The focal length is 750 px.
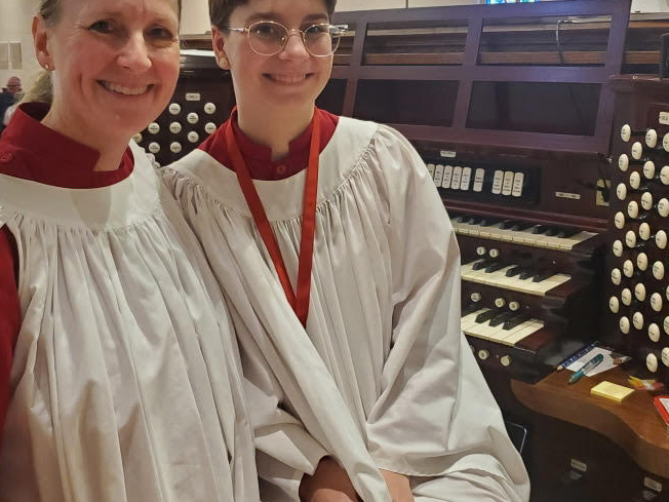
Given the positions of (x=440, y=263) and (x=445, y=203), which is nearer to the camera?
(x=440, y=263)

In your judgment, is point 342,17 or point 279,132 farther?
point 342,17

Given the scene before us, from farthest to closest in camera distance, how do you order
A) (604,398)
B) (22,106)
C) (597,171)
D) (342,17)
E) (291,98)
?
(342,17) → (597,171) → (604,398) → (291,98) → (22,106)

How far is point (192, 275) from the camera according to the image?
55.9 inches

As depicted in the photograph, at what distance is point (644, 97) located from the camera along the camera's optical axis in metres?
2.29

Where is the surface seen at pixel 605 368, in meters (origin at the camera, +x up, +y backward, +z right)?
(-0.36, -2.41, 0.85)

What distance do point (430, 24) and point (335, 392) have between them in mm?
2162

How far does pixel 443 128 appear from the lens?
3.00 meters

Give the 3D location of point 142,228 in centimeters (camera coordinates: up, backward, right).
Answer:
(4, -138, -36)

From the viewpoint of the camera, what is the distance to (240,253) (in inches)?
60.7

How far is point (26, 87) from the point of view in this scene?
59.2 inches

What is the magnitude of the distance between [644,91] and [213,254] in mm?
1488

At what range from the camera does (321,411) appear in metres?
1.47

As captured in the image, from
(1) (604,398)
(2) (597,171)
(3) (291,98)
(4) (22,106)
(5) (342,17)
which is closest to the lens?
(4) (22,106)

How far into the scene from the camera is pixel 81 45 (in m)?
1.25

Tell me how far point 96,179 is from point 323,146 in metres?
0.59

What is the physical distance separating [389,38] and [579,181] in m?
1.08

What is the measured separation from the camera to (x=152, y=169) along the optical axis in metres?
1.58

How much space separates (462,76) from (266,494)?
194 cm

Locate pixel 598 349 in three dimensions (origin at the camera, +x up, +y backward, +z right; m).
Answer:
(-0.32, -2.53, 0.87)

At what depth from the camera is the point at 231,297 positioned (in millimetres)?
1537

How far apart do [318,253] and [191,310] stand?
0.38 metres

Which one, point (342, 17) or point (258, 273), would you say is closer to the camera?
point (258, 273)
